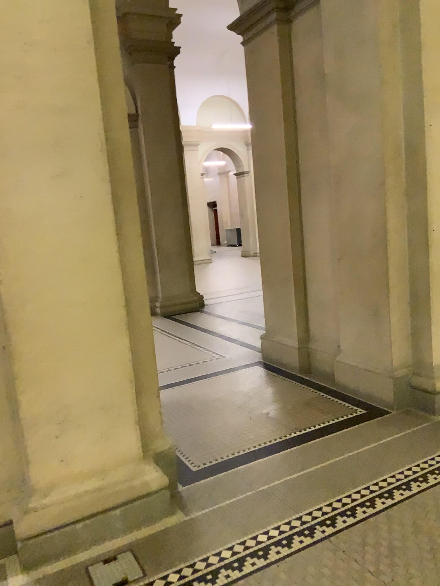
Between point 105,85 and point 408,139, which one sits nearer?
point 105,85

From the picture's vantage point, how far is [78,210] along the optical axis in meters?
2.19

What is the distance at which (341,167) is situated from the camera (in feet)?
11.9

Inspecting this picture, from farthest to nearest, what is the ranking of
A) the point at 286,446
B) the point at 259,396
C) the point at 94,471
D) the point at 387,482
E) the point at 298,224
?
the point at 298,224 → the point at 259,396 → the point at 286,446 → the point at 387,482 → the point at 94,471

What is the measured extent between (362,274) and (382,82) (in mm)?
1311

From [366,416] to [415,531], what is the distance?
1234 mm

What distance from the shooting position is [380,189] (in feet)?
11.0

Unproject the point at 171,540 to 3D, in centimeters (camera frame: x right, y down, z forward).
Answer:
(-21, 116, 222)

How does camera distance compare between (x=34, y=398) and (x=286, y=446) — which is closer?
(x=34, y=398)

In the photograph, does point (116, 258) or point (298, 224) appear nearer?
point (116, 258)

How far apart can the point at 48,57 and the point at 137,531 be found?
2.18 m

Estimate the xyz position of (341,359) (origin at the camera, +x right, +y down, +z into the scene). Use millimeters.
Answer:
(993, 591, 3945)

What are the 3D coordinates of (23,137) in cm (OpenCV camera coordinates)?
(-83, -63, 206)

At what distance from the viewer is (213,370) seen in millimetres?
4582

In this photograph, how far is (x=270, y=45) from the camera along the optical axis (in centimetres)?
418

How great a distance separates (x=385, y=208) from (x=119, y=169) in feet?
6.21

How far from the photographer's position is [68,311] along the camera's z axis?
2209mm

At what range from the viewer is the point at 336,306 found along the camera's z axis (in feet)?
13.0

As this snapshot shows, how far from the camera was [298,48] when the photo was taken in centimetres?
398

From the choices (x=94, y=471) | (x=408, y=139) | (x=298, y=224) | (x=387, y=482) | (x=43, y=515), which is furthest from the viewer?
(x=298, y=224)

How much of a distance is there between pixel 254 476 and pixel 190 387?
1587 mm

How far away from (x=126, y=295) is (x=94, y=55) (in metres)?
1.12

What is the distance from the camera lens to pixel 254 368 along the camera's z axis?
4.61 meters
